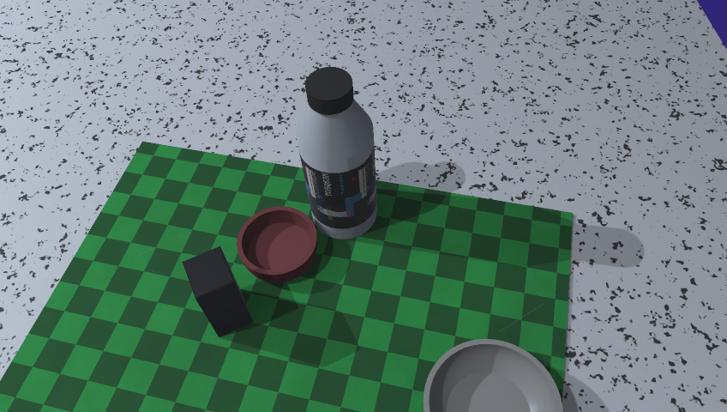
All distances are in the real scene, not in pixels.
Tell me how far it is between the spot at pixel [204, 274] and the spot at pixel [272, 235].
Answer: 9.2 cm
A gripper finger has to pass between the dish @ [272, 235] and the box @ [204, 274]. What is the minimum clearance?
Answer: 1.2 cm
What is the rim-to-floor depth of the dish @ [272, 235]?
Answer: 1.5 cm
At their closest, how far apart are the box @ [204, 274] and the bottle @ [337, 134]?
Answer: 7.8 cm
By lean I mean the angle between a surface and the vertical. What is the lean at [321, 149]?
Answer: 26 deg
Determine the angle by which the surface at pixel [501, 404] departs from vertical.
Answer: 90 deg
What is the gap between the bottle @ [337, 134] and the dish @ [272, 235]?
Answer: 0.5 cm
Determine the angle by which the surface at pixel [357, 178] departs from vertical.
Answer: 0 deg
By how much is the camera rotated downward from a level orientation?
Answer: 55 deg
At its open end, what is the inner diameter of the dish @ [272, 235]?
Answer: 5.4 cm
